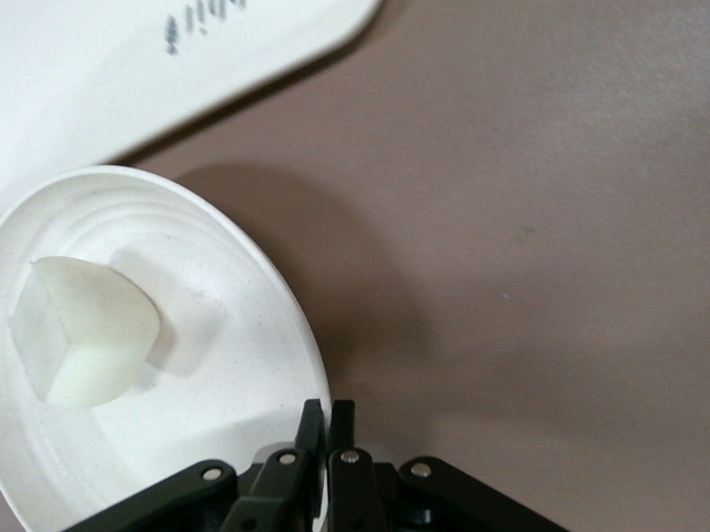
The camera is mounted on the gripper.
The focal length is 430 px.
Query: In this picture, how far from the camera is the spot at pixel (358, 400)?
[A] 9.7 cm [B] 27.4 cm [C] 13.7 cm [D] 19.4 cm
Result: D
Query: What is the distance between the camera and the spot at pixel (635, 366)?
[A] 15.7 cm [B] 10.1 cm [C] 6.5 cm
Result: A
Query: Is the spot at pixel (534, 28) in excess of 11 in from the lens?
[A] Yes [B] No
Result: B
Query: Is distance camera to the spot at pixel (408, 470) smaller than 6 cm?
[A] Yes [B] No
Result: B
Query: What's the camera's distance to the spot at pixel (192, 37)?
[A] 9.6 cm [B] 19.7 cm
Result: B
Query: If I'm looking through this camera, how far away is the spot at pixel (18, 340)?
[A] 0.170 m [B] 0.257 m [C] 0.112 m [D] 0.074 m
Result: A
